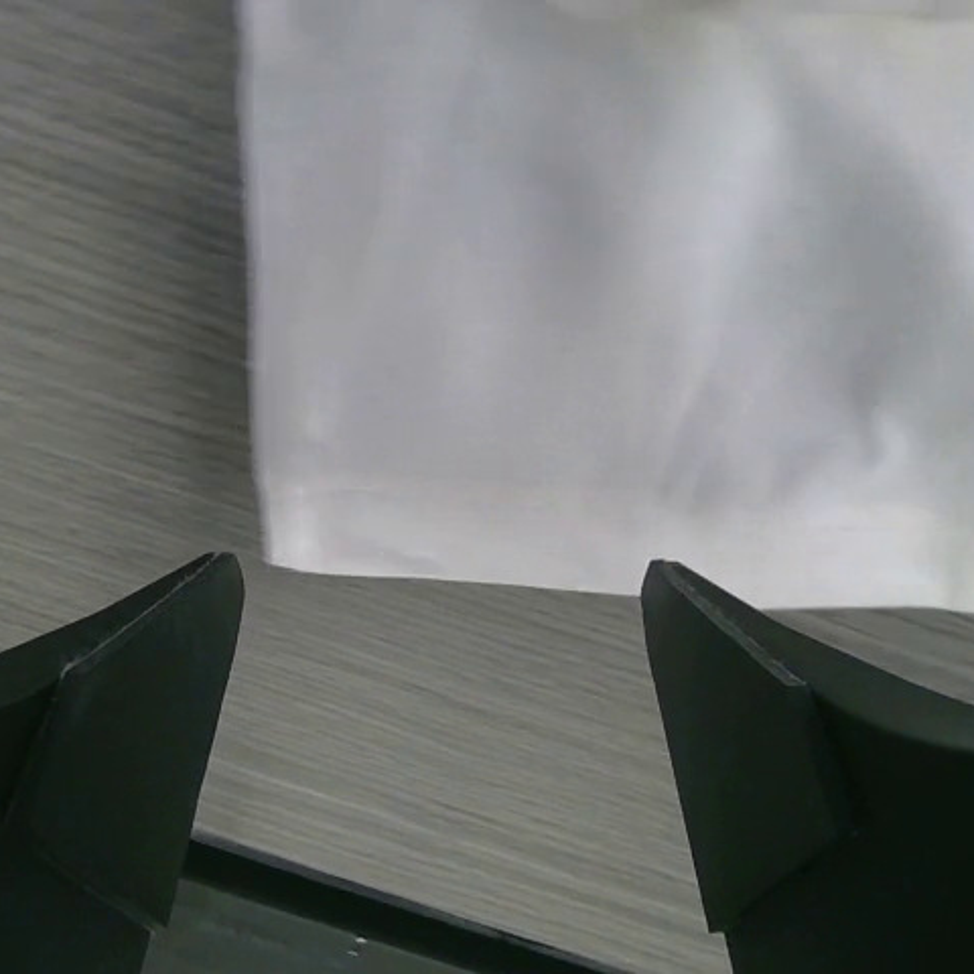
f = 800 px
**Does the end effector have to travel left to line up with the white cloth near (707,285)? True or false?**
false

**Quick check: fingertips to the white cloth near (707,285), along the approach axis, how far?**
around 0.036 meters

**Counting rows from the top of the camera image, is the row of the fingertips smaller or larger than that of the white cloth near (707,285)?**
larger

